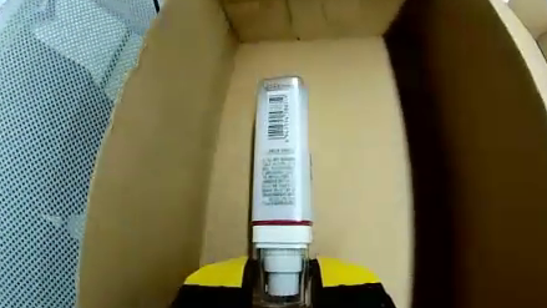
Tell me the distance between the open shoe box at 161,136 and the white tube at 280,176. In centimetres, please. Answer in a sentence. The straight-line distance between the open shoe box at 161,136 and the white tube at 280,176 is 6.1 cm.
How wide is the white tube at 280,176 from the gripper's point of view? In centimetres, please. Answer in a sentence. To grasp the white tube at 280,176, the gripper must open about 2.9 cm.
I want to know how far the white tube at 280,176 is from the camera. In centimetres, please. Answer in a sentence. The z-distance from the camera to the white tube at 280,176 is 12.7 cm.
